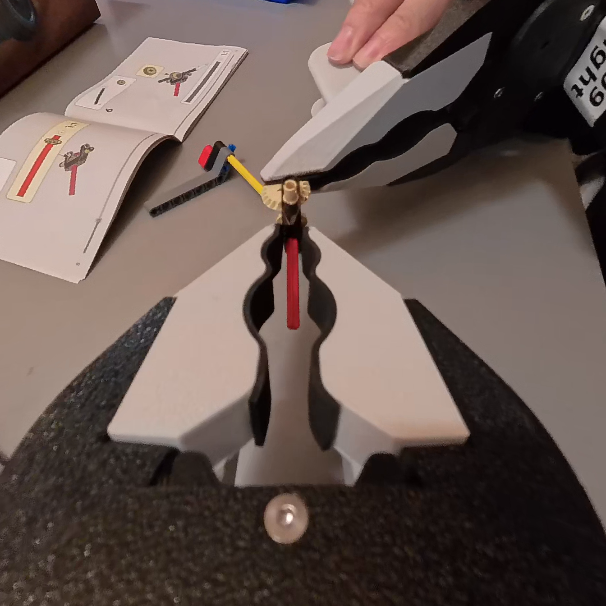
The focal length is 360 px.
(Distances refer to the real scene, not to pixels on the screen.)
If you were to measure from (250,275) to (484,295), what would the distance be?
14.9cm

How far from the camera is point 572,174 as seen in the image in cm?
24.5

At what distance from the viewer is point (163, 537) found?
0.05 metres

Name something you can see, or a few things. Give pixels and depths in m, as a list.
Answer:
- dark grey beam (184, 192): 0.224 m

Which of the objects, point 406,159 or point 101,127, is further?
point 101,127

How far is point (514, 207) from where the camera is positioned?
9.09 inches

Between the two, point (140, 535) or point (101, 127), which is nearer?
point (140, 535)

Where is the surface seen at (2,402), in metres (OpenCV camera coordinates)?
(-0.140, 0.045, 0.170)

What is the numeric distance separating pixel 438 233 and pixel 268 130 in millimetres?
147

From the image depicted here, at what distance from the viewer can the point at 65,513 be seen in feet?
0.18

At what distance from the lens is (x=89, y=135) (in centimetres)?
22.6

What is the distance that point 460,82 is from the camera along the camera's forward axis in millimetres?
146

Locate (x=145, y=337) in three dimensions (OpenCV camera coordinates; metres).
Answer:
(-0.037, 0.007, 0.084)

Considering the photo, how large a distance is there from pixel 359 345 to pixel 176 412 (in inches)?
1.61

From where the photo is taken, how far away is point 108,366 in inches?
3.04

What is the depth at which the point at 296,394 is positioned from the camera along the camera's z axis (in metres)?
0.17

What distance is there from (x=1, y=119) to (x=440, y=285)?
0.35 m
